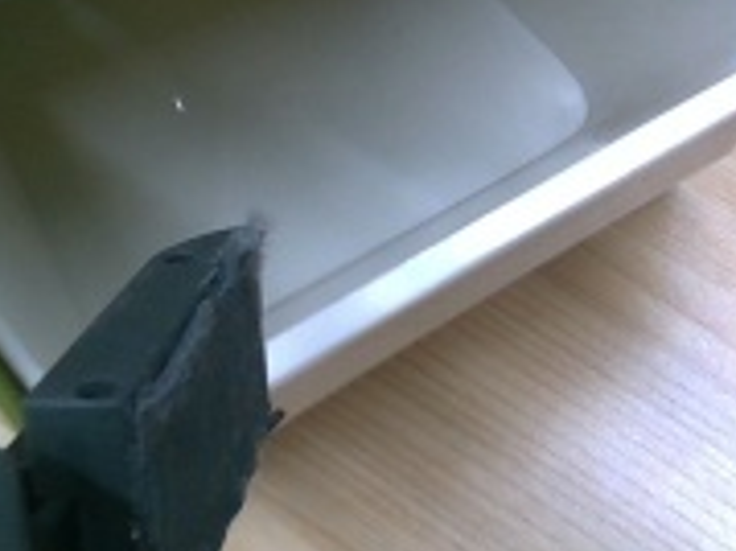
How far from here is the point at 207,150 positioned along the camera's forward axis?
22.4cm

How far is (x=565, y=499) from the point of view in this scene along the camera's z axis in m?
0.18

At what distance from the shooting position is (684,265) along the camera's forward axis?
20.6cm

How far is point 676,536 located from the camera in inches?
7.00

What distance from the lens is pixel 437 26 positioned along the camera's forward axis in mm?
236

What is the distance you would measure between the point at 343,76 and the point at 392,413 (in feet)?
0.29

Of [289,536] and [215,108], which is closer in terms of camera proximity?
[289,536]

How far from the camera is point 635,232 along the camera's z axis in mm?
210

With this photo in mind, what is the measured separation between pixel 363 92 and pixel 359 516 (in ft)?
0.34

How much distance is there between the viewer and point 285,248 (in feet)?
0.69

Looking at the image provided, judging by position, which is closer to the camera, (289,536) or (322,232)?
(289,536)

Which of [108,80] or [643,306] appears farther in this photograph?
[108,80]

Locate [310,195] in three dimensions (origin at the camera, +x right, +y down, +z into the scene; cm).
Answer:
(-1.3, -1.9, 21.6)

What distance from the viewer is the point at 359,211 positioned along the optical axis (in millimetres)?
213

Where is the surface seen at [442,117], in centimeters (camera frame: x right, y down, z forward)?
(1.9, -4.0, 22.3)

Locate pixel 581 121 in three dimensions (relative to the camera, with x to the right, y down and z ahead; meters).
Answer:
(0.054, -0.039, 0.221)

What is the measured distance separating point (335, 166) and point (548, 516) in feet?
0.31

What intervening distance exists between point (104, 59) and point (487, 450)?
0.14 metres

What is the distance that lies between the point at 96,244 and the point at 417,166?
0.08 meters

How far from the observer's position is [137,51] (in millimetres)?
239

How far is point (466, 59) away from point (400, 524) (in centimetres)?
11.8
